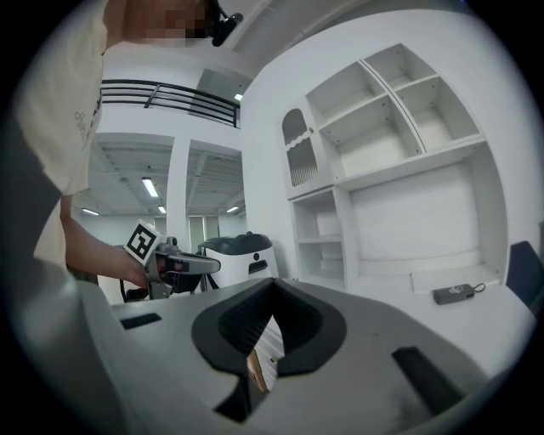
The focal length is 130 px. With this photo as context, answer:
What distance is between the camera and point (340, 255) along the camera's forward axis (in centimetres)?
76.0

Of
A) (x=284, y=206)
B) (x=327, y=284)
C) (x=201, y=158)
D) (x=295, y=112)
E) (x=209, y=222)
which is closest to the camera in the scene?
(x=327, y=284)

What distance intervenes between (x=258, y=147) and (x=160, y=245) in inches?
61.50

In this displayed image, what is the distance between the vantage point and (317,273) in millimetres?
780

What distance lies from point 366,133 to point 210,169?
9.554 feet

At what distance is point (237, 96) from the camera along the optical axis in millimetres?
3467

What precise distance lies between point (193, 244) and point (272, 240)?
6.373 meters

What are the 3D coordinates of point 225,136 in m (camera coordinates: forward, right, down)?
(1.773, -0.738, -1.203)

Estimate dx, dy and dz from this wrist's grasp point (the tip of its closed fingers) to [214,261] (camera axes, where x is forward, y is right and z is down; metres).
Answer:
(0.132, -0.111, 0.047)

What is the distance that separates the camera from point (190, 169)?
242.4 centimetres

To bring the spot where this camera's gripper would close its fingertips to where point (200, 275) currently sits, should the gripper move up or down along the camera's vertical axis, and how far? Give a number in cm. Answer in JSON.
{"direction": "down", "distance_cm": 8.4}

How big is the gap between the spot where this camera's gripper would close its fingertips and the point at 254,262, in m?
0.823

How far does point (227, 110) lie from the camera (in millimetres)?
2068

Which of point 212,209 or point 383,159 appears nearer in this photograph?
point 383,159

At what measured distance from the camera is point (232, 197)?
493.6cm

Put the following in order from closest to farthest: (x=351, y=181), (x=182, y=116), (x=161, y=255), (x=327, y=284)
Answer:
(x=161, y=255)
(x=351, y=181)
(x=327, y=284)
(x=182, y=116)

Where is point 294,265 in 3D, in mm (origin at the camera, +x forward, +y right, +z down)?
(1064, 194, 467)

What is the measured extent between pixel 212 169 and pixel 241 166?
2.191ft

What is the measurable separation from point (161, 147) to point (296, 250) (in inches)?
102.48

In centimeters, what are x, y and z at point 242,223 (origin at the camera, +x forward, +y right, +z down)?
(706.3, -168.1, 59.3)

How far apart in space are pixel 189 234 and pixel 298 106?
7.222 metres

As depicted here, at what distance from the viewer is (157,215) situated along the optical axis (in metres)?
4.932

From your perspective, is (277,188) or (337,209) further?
(277,188)

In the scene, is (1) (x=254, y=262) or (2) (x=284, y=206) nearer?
(1) (x=254, y=262)

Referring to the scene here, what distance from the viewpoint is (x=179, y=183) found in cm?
127.8

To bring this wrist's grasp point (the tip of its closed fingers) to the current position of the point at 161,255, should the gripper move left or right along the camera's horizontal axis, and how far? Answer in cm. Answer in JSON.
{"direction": "left", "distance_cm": 20.6}

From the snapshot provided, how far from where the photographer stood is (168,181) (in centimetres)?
119.9
